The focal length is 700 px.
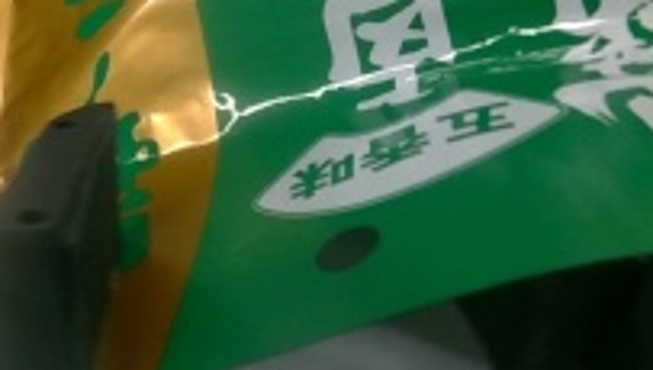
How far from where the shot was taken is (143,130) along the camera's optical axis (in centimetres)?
9.6

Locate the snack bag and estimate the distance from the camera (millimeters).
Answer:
(429, 20), 91 millimeters

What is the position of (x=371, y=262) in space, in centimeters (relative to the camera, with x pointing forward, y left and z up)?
(8.1, -0.5, -0.8)

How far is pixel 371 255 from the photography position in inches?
3.22

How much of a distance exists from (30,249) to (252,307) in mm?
27

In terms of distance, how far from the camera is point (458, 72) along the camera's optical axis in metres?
0.089

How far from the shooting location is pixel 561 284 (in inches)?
3.04

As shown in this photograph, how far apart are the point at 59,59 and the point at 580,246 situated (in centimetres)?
8.3

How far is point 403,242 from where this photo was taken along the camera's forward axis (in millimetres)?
81

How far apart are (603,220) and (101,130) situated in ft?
0.191

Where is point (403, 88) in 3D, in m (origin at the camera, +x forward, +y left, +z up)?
(0.090, -0.009, 0.012)

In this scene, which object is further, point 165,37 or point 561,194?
point 165,37

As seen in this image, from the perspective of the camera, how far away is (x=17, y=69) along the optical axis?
117 mm

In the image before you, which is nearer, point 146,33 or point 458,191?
point 458,191

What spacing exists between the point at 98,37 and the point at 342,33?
0.042 m

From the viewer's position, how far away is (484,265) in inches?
3.06

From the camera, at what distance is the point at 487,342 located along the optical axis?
0.330 ft

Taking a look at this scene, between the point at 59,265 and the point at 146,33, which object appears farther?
the point at 146,33
